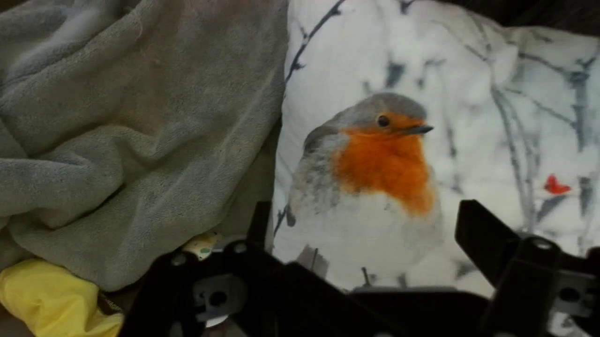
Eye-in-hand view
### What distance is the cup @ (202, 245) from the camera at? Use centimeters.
46.2 centimeters

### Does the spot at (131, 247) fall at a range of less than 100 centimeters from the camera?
yep

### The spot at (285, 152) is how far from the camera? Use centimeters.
35.7 centimeters

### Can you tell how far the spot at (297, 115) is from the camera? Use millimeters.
319 millimeters

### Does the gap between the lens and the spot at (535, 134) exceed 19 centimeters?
yep

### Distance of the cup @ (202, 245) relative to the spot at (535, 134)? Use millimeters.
393 millimeters

